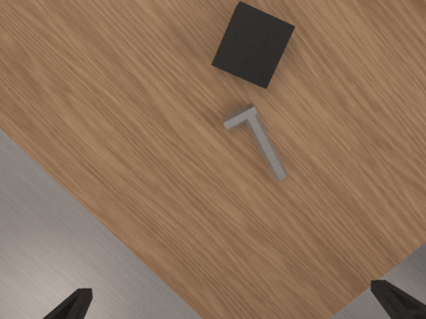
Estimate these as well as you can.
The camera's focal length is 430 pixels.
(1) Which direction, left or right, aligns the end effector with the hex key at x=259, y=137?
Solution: right
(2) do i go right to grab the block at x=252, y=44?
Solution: yes
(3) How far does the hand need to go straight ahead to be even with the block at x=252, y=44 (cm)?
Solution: 8.7
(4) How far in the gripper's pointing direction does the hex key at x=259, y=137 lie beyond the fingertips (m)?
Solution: 0.097
